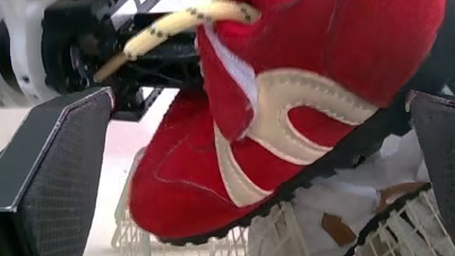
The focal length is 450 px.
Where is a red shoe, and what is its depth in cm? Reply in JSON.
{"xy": [307, 70], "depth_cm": 11.3}
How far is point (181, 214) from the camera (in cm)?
16.9
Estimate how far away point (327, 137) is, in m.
0.124
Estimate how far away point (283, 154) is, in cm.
13.4
